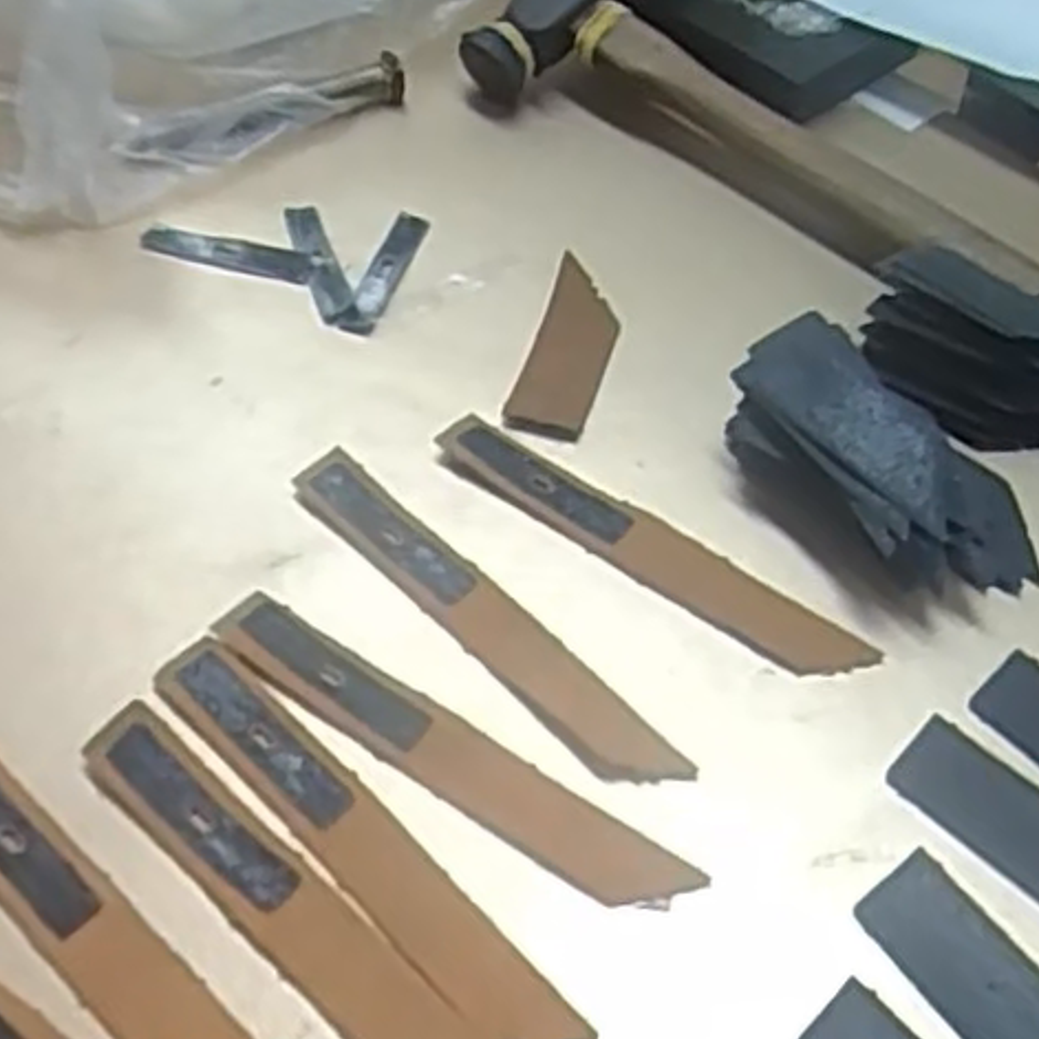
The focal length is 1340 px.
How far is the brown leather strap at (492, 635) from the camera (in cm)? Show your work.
Opposite edges: (313, 465), (658, 781)
Physical size ≈ 11.4 cm
Apparent size = sqrt((658 - 313)^2 + (781 - 465)^2) = 468 px
Distance from the camera = focal length * physical size / apparent size = 1340 * 11.4 / 468 = 32.6 cm
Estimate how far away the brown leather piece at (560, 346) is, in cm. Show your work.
Opposite edges: (578, 259), (510, 429)
Physical size ≈ 5.3 cm
Apparent size = sqrt((578 - 510)^2 + (429 - 259)^2) = 183 px
Distance from the camera = focal length * physical size / apparent size = 1340 * 5.3 / 183 = 38.8 cm
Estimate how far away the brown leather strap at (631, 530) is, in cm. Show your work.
Opposite edges: (445, 428), (853, 671)
Physical size ≈ 12.2 cm
Apparent size = sqrt((853 - 445)^2 + (671 - 428)^2) = 475 px
Distance from the camera = focal length * physical size / apparent size = 1340 * 12.2 / 475 = 34.4 cm
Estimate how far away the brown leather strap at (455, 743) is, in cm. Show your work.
Opposite edges: (223, 615), (668, 900)
Physical size ≈ 11.9 cm
Apparent size = sqrt((668 - 223)^2 + (900 - 615)^2) = 528 px
Distance from the camera = focal length * physical size / apparent size = 1340 * 11.9 / 528 = 30.2 cm
